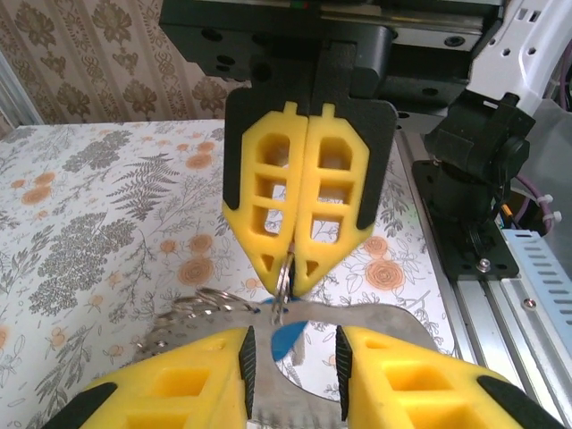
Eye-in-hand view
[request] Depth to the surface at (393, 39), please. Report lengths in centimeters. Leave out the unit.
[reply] 11.1
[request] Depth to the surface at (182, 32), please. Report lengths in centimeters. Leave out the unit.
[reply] 10.8
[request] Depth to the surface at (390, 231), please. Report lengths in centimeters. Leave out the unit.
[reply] 40.7
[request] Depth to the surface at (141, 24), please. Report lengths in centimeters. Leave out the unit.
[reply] 58.7
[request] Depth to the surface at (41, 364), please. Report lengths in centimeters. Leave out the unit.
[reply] 31.5
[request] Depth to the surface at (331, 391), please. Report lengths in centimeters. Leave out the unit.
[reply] 28.2
